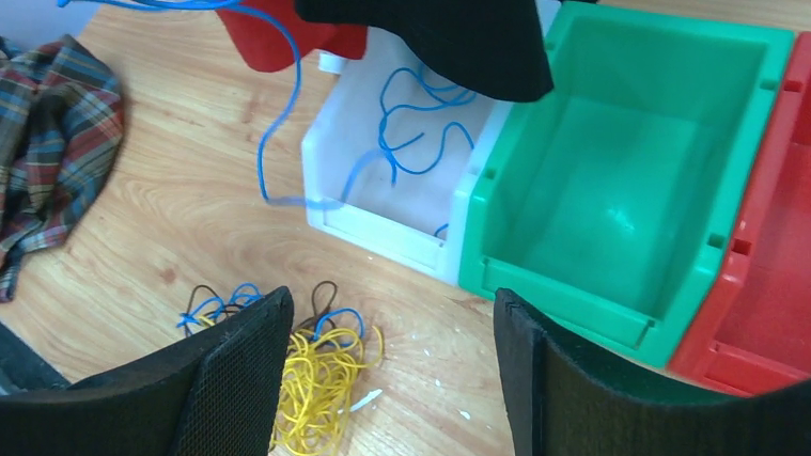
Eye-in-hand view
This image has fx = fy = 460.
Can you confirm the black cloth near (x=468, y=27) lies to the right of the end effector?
Yes
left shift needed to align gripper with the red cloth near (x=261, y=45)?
Yes
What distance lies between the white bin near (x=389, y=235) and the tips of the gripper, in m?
0.151 metres
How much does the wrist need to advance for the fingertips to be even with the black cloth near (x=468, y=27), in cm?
10.1 centimetres
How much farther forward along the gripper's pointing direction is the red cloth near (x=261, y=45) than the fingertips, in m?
0.165 metres
